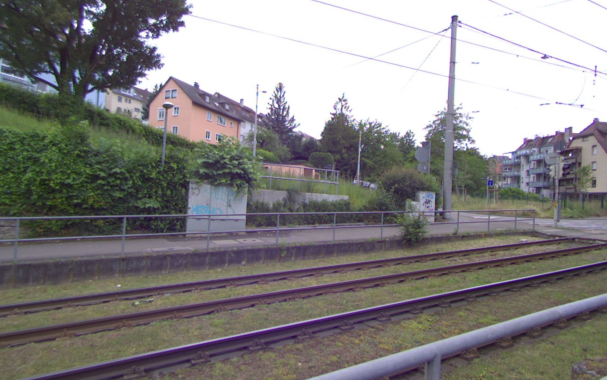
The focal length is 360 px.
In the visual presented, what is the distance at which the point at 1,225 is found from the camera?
9.21 meters

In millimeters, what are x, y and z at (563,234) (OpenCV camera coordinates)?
(10901, 1779, 15810)

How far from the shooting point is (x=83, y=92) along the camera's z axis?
15.0 m

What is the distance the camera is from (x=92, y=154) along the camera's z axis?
415 inches

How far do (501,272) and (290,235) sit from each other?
601 centimetres

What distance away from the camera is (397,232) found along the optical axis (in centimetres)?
1292

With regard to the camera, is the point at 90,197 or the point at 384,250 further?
the point at 384,250

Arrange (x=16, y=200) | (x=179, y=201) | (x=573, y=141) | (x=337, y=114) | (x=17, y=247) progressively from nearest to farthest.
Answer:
1. (x=17, y=247)
2. (x=16, y=200)
3. (x=179, y=201)
4. (x=337, y=114)
5. (x=573, y=141)

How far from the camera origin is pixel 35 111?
24.9m

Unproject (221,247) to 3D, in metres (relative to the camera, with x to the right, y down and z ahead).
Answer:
(-2.14, 1.45, 9.44)

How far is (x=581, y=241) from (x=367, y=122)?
4900 centimetres

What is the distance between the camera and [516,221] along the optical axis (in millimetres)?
19467

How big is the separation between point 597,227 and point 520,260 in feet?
34.4

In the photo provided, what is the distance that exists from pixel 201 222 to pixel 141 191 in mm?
2048

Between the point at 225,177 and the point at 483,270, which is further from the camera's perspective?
the point at 225,177

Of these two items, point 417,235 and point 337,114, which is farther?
point 337,114

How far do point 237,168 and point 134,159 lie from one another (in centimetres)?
316

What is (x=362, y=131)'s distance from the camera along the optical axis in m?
58.8

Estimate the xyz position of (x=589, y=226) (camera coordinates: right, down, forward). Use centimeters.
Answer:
(1375, 170, 1814)

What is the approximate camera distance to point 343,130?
58.2m

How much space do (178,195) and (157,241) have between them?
1968 millimetres

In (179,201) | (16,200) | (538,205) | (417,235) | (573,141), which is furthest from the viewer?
(573,141)

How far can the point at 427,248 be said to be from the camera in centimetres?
1260
